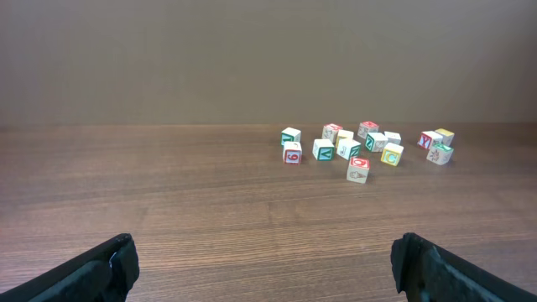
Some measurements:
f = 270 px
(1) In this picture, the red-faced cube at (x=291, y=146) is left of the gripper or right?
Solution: right
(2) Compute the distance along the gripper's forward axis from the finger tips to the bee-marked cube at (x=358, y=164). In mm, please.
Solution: approx. 320mm
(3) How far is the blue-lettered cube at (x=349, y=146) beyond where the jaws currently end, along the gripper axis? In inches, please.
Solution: approx. 15.4in
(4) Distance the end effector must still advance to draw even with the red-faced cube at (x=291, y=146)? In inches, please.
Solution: approx. 14.6in
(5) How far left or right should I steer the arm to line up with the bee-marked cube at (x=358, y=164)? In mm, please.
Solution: right: 145mm
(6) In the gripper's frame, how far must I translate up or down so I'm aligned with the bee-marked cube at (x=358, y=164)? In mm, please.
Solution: down: 141mm
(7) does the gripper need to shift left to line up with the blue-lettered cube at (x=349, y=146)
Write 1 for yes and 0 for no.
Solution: 0
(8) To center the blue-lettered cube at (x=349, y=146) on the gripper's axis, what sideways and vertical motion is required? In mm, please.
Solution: right: 148mm, down: 142mm
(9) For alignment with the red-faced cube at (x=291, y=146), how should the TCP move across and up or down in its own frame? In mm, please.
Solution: right: 38mm, down: 133mm
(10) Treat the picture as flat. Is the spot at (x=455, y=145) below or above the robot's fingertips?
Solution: above
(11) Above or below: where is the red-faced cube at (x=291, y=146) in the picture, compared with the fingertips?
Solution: above
